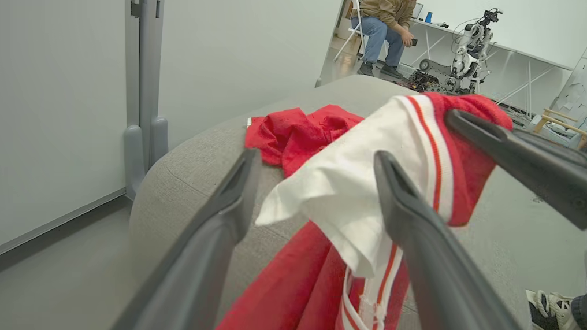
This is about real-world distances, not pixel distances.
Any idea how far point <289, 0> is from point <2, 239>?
around 923 mm
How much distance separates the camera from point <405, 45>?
around 2995 mm
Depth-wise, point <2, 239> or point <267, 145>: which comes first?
point <267, 145>
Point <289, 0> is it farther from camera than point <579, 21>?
no
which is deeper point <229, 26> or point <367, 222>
point <229, 26>
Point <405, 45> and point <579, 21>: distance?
around 1767 mm
